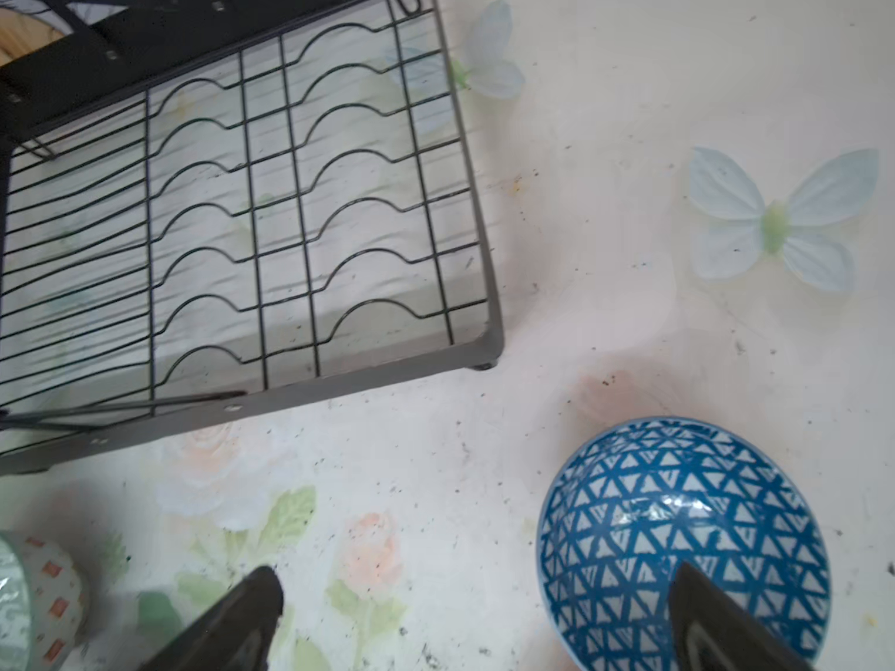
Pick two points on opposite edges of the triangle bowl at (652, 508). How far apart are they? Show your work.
Physical span ≈ 11.7 cm
Opposite edges: (539, 582), (817, 522)
Span in the image = √((817 - 539)² + (582 - 522)²) = 284 px
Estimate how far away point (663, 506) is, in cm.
21.5
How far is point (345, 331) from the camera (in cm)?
27.7
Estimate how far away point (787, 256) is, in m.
0.23
